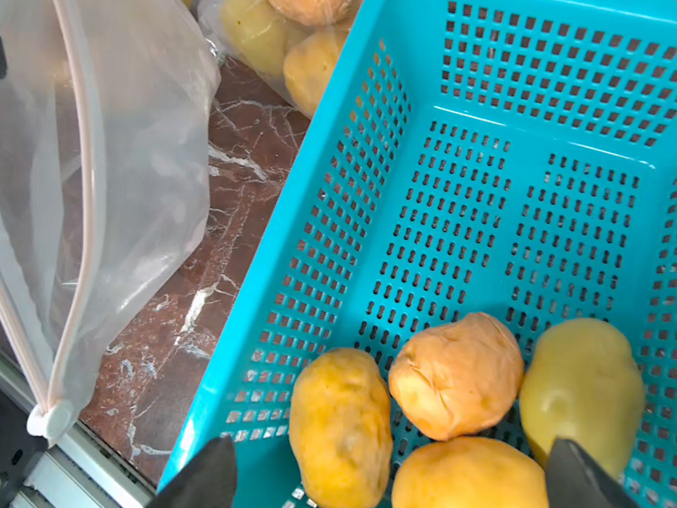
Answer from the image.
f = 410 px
### I want to know how far the basket at (x=575, y=33) is from the camera. Use a full sentence.
Looking through the camera, the basket at (x=575, y=33) is about 26.2 cm away.

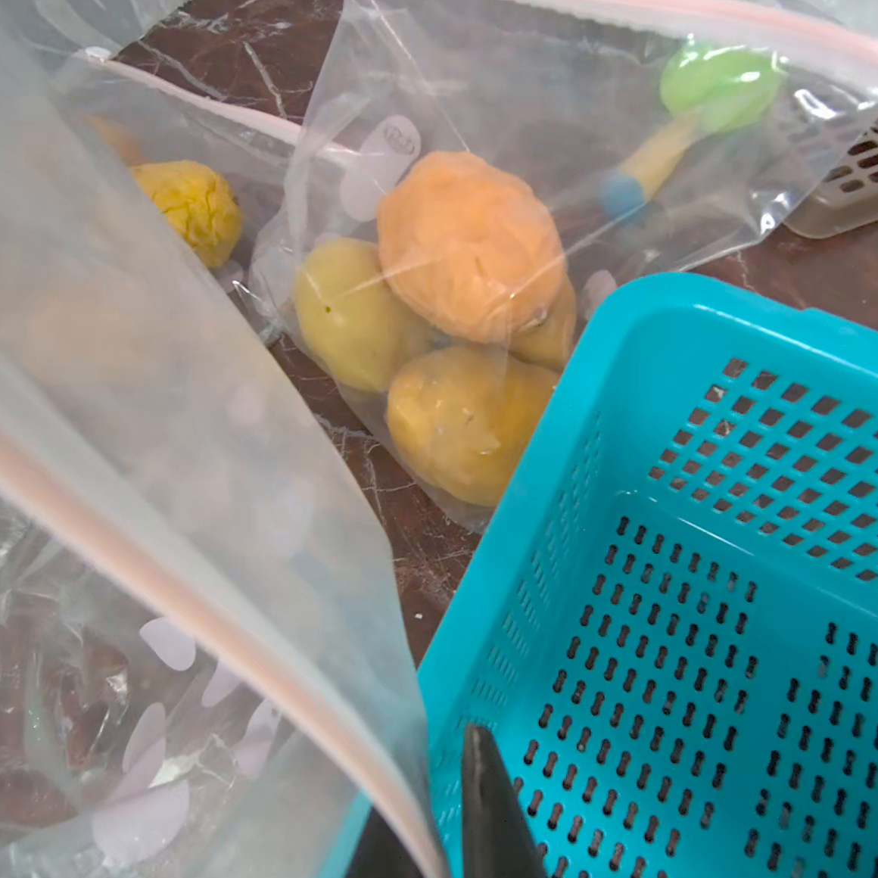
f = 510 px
### I want to know how far the potatoes is from the camera. Use a full sentence.
Looking through the camera, the potatoes is about 21.4 cm away.

